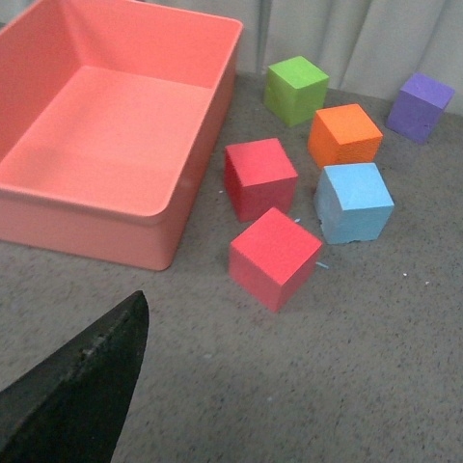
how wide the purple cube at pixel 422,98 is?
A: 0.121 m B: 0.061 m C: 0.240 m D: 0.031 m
B

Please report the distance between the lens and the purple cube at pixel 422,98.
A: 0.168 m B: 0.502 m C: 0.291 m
B

